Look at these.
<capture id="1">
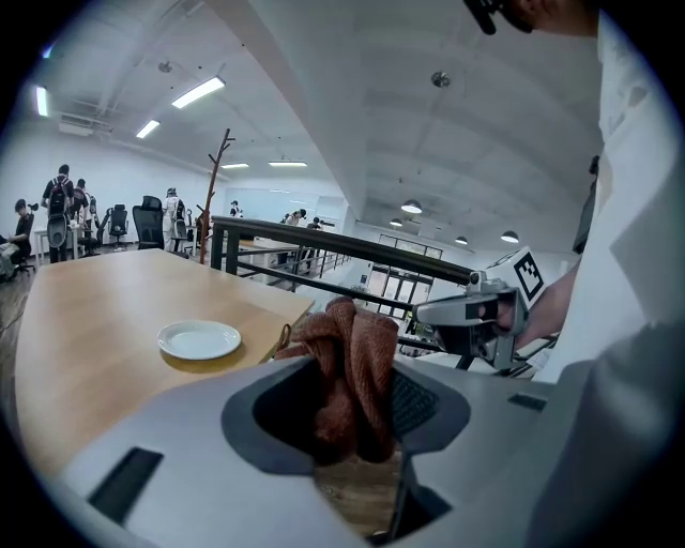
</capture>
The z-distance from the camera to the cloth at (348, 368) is 86 mm.
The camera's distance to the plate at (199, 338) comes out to 246 mm.
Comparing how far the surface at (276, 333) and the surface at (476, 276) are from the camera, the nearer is the surface at (476, 276).
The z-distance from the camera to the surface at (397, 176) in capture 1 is 3789 mm.
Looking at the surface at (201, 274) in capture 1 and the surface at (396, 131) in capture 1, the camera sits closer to the surface at (201, 274) in capture 1.
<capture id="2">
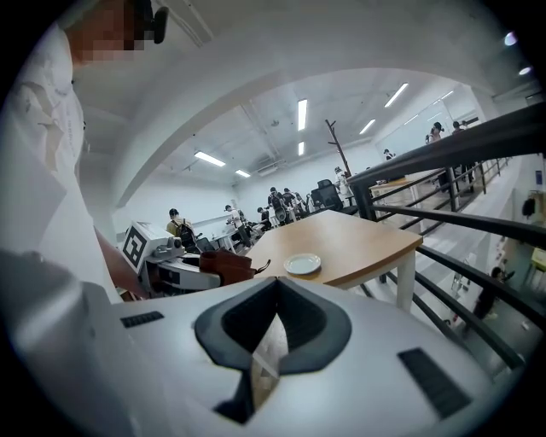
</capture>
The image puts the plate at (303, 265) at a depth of 439 mm.
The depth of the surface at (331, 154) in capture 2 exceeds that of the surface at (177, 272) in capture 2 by 4752 mm.
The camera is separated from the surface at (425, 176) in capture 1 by 3472 mm.
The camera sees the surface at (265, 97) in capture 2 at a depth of 2308 mm.
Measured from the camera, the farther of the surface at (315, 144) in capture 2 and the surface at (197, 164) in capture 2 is the surface at (315, 144) in capture 2.
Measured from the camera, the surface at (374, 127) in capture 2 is 3770 mm away.
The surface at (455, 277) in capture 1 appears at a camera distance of 577 mm.
